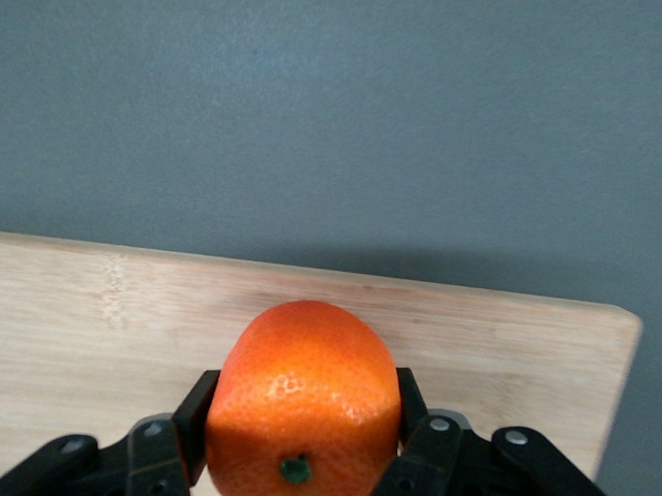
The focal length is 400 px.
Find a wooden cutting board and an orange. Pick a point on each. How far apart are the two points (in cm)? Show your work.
Wooden cutting board: pixel (111, 330), depth ≈ 18.0 cm
Orange: pixel (304, 413), depth ≈ 11.5 cm
Offset across the image ≈ 9.3 cm
Depth offset = 18.0 - 11.5 = 6.5 cm
Straight-line distance = sqrt(offset across the image^2 + depth offset^2) = sqrt(9.3^2 + 6.5^2) = 11.3 cm
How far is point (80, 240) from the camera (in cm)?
18.5
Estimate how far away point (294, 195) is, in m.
0.182
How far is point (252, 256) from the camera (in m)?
0.188
